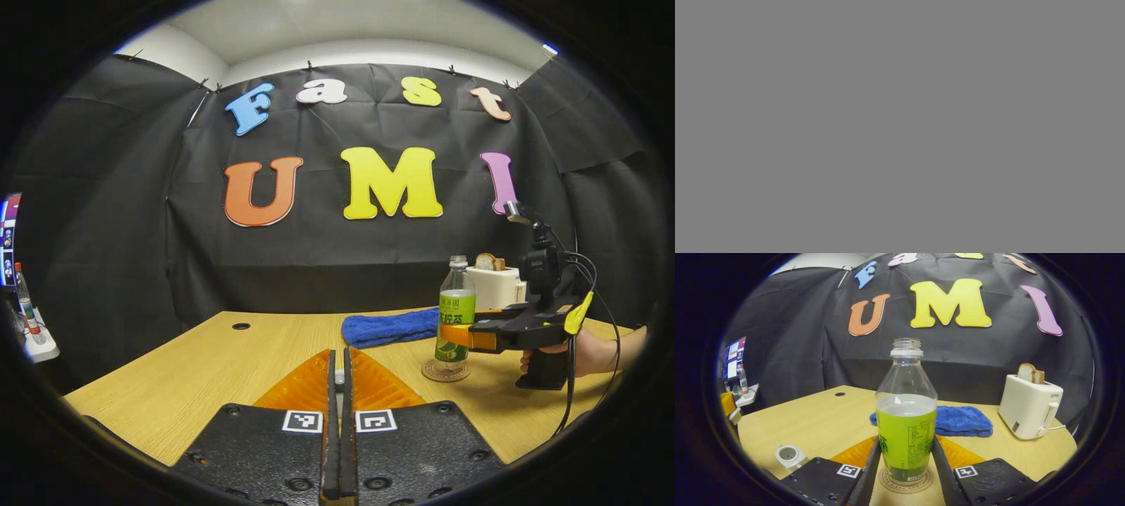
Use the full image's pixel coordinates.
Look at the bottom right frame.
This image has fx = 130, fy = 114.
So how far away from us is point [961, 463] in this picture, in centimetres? 6.9 centimetres
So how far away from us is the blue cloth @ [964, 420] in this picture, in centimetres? 30.0 centimetres
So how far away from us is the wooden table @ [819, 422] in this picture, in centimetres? 33.1 centimetres
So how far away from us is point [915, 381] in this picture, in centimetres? 10.8 centimetres
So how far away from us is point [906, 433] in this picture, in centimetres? 9.8 centimetres
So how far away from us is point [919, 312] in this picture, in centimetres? 53.1 centimetres
